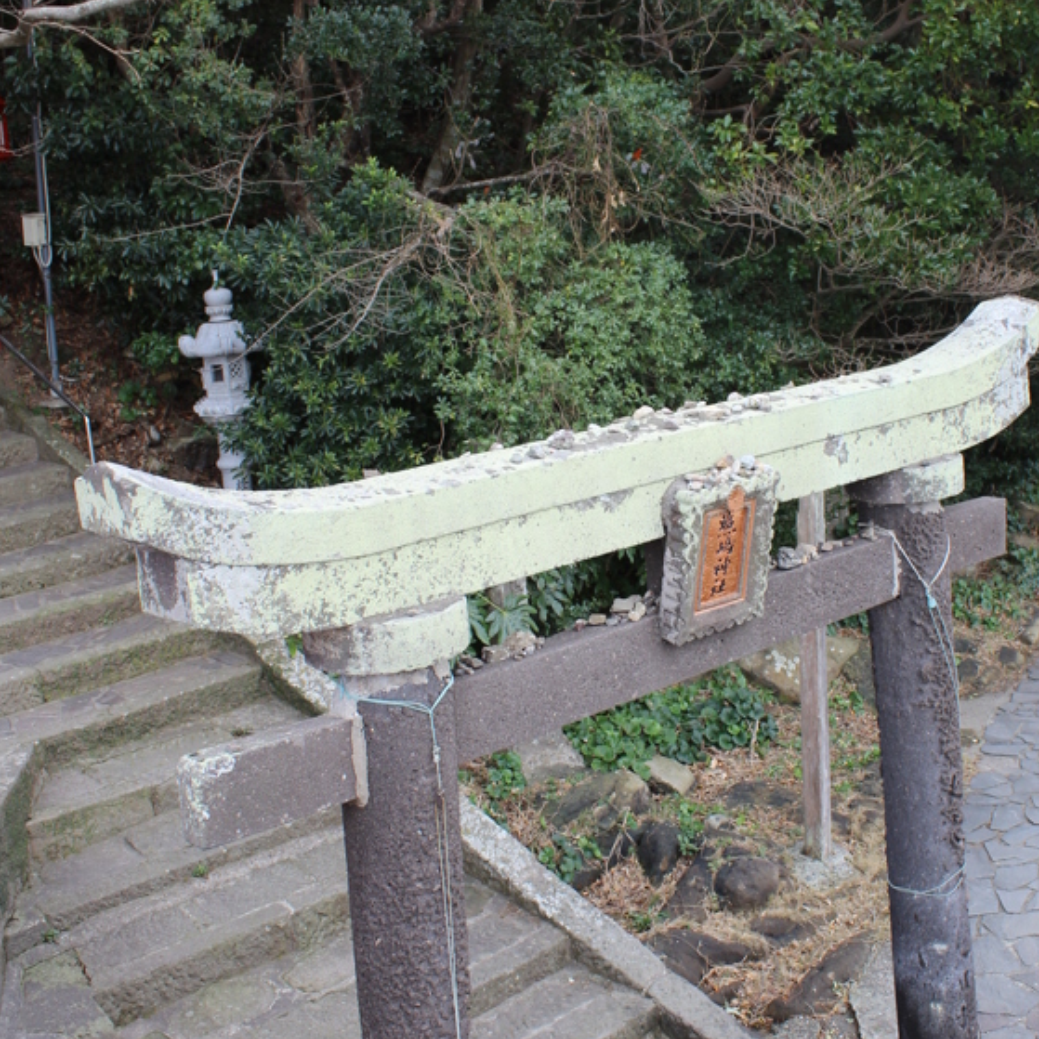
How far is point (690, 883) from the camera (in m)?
7.297
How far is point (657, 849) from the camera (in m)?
7.434
